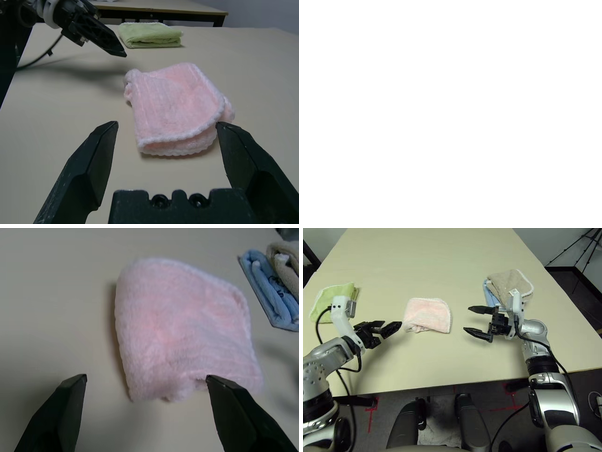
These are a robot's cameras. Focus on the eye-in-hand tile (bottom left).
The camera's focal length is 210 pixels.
(1) Width of the towel at <183, 351> please. In centimeters, please. Round it.
Solution: 12
(2) What depth would a depth sensor at the camera report for the towel at <183, 351>? In centimeters, please. Round it.
Solution: 18
